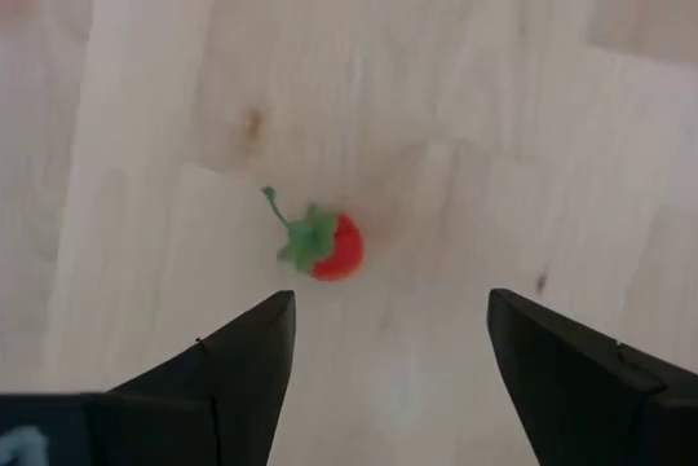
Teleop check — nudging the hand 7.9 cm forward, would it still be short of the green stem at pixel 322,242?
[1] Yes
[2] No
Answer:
2
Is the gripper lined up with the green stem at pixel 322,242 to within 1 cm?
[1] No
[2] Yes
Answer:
1
